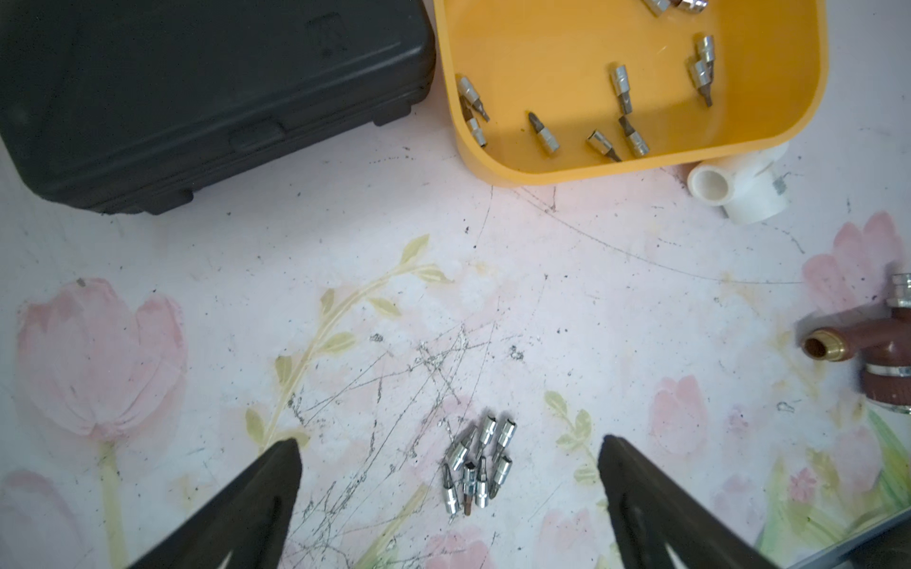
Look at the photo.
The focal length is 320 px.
Input: So is the shallow yellow plastic storage box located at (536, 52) left of the fingers, or right of them? Answer in JSON.
Output: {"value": "right"}
Input: How far into the scene is the black tool case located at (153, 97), counting from the camera? Answer in centimetres. Answer in JSON.
Output: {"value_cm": 16.4}
Input: Does the TCP fall short of the shallow yellow plastic storage box after 10 centimeters along its heading? Answer in JSON.
Output: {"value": true}
Input: To point directly at the shallow yellow plastic storage box, which way does the arm need to shift in the wrist camera view, upward or downward? Answer in JSON.
Output: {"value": "up"}
